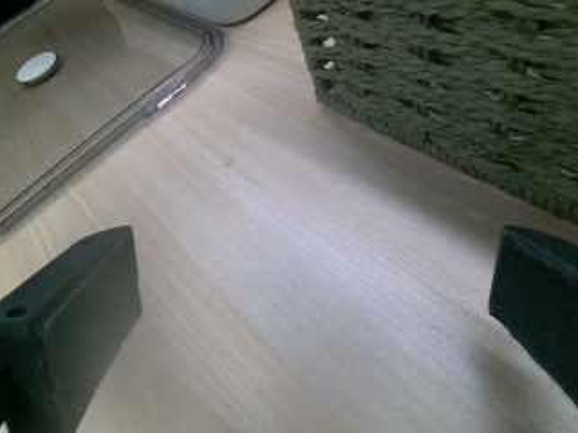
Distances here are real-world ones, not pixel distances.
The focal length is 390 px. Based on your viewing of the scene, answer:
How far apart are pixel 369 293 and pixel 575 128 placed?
73 mm

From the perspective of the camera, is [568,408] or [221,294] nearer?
[568,408]

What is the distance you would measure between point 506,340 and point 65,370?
11.0 centimetres

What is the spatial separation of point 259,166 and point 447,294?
0.316 ft

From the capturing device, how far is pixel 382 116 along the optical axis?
158 mm

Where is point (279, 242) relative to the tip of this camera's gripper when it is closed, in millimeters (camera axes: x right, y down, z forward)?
(-10, 2, 41)

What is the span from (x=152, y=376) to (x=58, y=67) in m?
0.275

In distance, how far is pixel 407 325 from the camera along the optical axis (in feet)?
0.401

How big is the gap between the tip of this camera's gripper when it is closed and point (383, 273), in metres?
0.035

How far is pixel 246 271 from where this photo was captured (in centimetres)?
15.0

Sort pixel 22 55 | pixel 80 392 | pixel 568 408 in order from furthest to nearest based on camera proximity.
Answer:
pixel 22 55 → pixel 568 408 → pixel 80 392

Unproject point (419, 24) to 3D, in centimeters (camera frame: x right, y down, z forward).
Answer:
(3.8, -5.6, 11.5)

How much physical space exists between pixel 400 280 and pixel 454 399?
0.038m

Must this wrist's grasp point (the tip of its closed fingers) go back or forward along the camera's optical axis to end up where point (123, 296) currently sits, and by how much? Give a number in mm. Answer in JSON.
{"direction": "back", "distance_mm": 26}

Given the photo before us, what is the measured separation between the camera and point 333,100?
177mm

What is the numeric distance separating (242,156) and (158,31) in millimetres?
163

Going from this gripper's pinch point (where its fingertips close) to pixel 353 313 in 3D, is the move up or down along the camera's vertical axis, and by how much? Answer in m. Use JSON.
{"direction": "down", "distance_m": 0.024}

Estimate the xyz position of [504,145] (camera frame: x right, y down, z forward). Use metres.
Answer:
(0.066, -0.022, 0.122)

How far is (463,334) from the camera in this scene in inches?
4.57

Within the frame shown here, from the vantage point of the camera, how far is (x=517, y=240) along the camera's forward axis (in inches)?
3.33

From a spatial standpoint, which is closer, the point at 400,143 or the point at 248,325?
the point at 248,325

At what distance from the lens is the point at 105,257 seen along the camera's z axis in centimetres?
7.9

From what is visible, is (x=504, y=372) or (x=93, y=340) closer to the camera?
(x=93, y=340)

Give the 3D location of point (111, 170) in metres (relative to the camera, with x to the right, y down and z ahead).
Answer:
(-0.097, -0.025, 0.211)

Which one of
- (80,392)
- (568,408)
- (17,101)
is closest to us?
(80,392)

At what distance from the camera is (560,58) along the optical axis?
0.093 meters

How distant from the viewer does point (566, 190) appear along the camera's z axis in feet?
0.383
